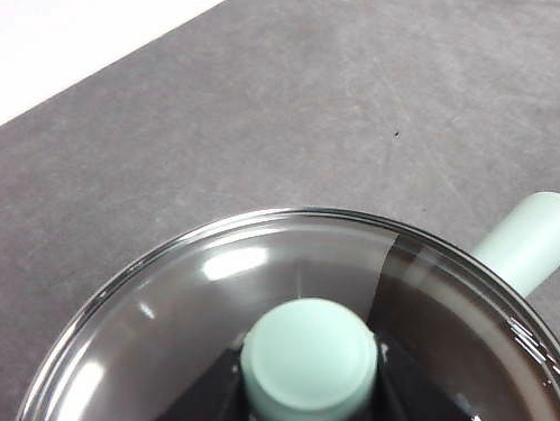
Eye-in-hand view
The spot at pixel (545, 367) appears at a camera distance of 15cm.
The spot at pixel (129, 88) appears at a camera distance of 50cm.
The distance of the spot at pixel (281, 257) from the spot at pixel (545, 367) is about 9cm.
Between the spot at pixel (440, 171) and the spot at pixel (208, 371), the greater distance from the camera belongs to the spot at pixel (440, 171).
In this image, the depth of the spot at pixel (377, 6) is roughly 59cm.
